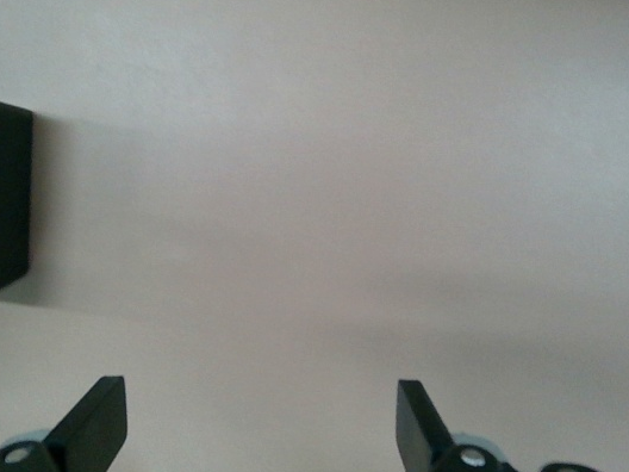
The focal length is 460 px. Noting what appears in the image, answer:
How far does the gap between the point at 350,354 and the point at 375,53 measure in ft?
1.256

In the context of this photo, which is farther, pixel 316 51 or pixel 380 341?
pixel 380 341

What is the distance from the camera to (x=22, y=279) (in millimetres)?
610

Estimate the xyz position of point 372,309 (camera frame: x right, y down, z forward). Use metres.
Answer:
(0.074, 0.095, 0.604)

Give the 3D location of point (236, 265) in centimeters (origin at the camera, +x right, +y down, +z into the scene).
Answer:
(-10.2, 3.8, 59.9)

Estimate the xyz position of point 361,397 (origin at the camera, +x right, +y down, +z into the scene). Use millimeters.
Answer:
(63, 216, 627)

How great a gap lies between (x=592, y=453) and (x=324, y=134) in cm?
55.2

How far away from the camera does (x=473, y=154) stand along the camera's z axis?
56.7 cm

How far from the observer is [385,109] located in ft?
1.836

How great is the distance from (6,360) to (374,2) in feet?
2.241

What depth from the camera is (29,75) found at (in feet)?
1.845

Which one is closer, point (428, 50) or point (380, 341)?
point (428, 50)

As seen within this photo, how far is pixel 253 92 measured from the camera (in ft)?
1.836

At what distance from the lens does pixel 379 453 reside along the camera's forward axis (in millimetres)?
641

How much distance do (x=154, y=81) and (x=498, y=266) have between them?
19.29 inches

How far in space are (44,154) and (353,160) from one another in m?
0.398

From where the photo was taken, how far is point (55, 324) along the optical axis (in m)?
0.620

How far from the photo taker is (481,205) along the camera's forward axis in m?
0.577

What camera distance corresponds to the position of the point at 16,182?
551mm

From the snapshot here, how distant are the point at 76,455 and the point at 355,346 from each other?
51.9 centimetres

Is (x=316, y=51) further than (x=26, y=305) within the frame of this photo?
No
